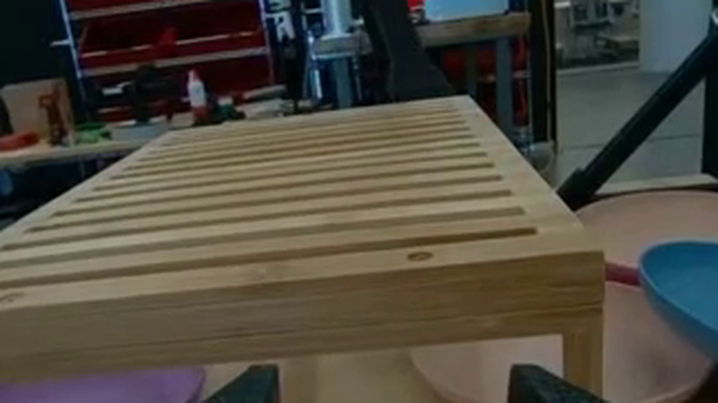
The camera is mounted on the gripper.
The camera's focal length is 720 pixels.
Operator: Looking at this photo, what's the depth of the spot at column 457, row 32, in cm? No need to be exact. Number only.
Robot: 265
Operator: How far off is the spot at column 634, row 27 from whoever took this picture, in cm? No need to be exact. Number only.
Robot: 484
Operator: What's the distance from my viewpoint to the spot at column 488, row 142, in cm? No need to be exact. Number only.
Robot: 40
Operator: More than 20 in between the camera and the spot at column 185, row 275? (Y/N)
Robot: N
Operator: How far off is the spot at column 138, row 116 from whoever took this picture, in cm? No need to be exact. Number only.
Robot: 327
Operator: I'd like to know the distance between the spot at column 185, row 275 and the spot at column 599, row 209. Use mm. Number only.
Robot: 582
